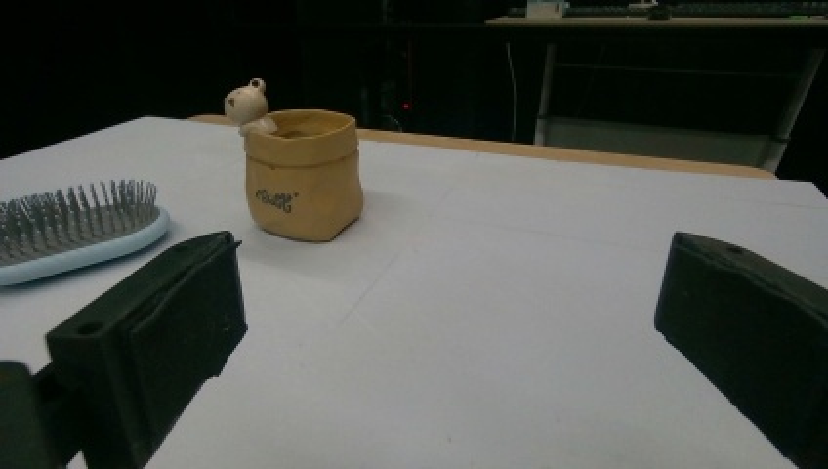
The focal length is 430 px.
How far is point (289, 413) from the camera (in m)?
0.181
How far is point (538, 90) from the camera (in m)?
1.602
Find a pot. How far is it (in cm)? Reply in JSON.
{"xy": [303, 176], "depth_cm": 27.6}
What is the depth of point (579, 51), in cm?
152.3
